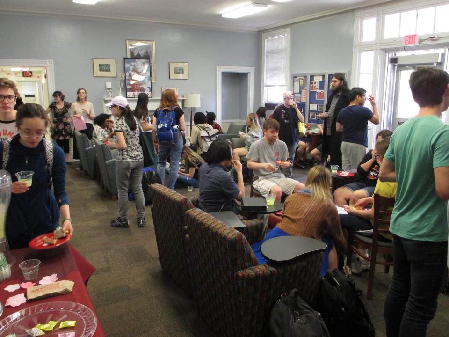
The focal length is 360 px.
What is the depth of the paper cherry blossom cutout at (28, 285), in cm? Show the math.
Edge pixels: (20, 285), (35, 284)
Actual size ≈ 6.4 cm
Size in pixels = √((35 − 20)² + (285 − 284)²) = 15 px
Depth = focal length × actual size ÷ size in pixels = 360 × 6.4 ÷ 15 = 153.6 cm
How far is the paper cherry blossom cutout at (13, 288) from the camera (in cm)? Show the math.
Edge pixels: (4, 289), (20, 286)
Actual size ≈ 6.8 cm
Size in pixels = √((20 − 4)² + (289 − 286)²) = 16 px
Depth = focal length × actual size ÷ size in pixels = 360 × 6.8 ÷ 16 = 153.0 cm
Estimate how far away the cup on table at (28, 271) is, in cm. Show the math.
Edge pixels: (30, 259), (30, 281)
Actual size ≈ 9.6 cm
Size in pixels = 281 − 259 = 22 px
Depth = focal length × actual size ÷ size in pixels = 360 × 9.6 ÷ 22 = 157.1 cm
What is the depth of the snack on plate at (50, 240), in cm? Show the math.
Edge pixels: (42, 239), (56, 241)
Actual size ≈ 7.1 cm
Size in pixels = √((56 − 42)² + (241 − 239)²) = 14 px
Depth = focal length × actual size ÷ size in pixels = 360 × 7.1 ÷ 14 = 182.6 cm
